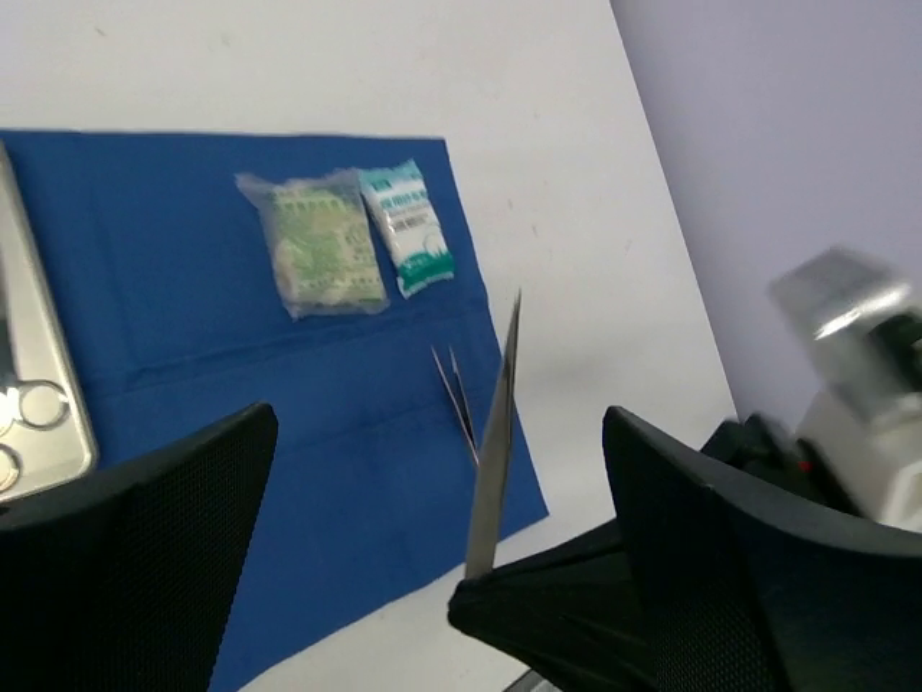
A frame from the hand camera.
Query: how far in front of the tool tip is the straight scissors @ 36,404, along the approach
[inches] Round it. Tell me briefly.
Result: 4 in ahead.
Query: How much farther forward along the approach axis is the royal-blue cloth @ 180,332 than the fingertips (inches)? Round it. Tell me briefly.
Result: Estimated 6 in.
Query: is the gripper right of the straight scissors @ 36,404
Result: Yes.
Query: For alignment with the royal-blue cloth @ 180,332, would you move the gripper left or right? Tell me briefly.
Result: Left, that's it.
